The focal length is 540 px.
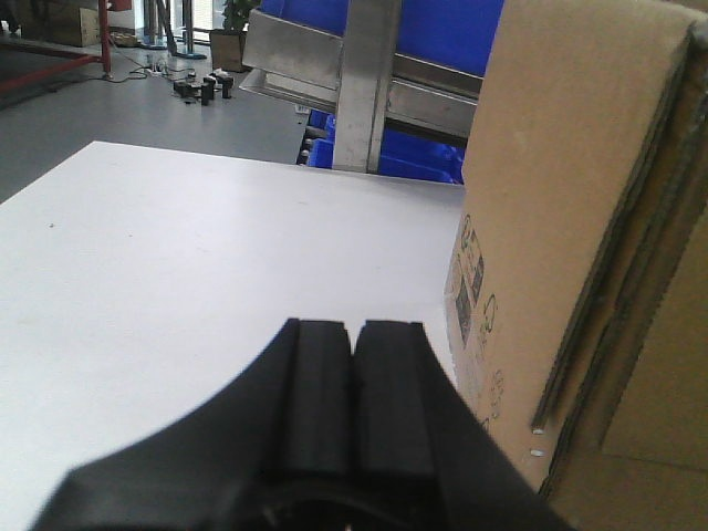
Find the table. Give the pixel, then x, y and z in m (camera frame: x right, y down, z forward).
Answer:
(200, 253), at (-0.128, 0.012, 0.494)

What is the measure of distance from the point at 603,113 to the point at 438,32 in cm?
58.5

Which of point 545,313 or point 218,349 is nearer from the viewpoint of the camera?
point 545,313

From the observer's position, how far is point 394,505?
70 millimetres

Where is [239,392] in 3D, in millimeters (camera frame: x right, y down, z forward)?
(-16, 24, 85)

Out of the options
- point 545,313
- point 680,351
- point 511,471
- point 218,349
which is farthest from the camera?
point 218,349

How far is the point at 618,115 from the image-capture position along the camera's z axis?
0.159 m

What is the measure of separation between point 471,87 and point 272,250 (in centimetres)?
38.1

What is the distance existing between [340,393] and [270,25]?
693 millimetres

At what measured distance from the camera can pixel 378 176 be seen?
72.7cm

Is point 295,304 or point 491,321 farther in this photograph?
point 295,304

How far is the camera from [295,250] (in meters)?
0.522

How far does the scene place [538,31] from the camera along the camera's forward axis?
0.855 ft

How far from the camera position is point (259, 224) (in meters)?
0.562

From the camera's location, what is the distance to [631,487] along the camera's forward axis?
18.9 centimetres

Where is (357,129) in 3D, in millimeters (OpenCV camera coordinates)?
(20, -146, 725)

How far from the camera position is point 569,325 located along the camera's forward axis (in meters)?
0.177

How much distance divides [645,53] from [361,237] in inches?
16.65
